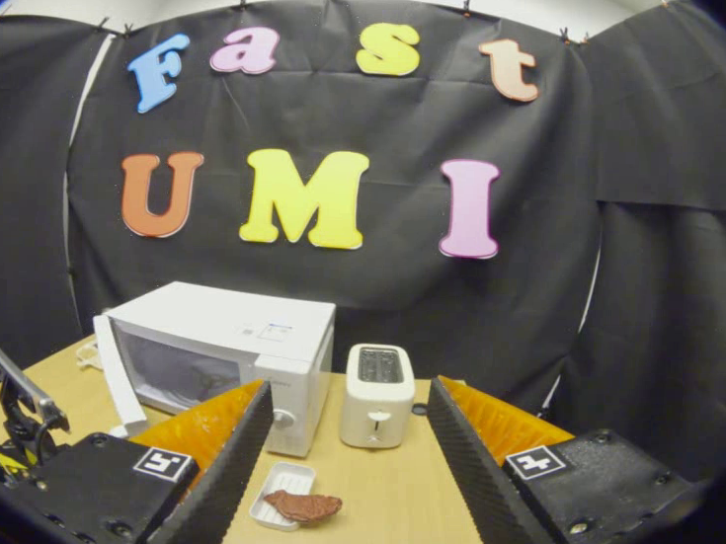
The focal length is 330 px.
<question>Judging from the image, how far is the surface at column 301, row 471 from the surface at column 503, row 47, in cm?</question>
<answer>139.0</answer>
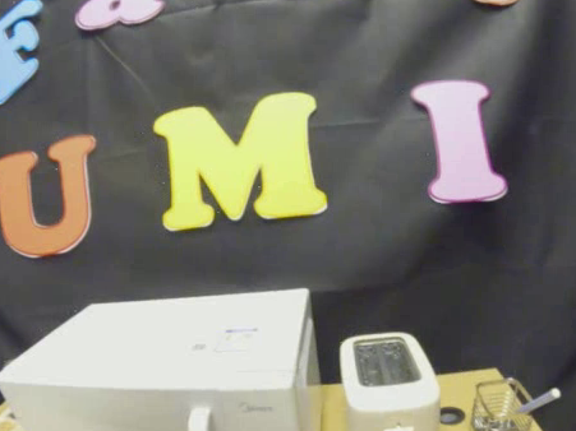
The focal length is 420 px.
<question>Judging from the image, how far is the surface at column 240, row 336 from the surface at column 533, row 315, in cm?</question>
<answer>68.6</answer>
